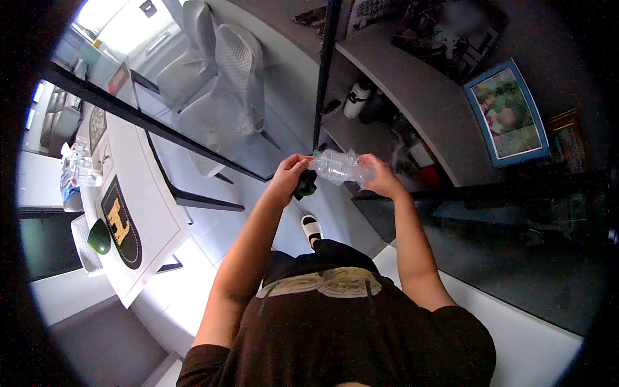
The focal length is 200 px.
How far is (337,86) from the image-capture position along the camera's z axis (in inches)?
22.63

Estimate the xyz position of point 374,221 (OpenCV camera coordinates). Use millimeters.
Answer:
(387, 182, 1348)

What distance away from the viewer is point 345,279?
0.803 ft

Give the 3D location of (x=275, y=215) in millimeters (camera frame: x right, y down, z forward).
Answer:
(-83, 38, 369)

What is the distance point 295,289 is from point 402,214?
28.7 cm

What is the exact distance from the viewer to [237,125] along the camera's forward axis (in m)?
0.917

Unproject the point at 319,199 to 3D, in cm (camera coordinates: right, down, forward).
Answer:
(-0.1, 3.1, 134.2)

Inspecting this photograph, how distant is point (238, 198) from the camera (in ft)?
4.513

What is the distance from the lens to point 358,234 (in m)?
1.377

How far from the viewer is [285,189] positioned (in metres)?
0.377

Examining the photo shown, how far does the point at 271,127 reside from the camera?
1292 millimetres

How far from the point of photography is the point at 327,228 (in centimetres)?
134.4

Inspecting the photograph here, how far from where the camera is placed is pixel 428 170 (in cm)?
73.8
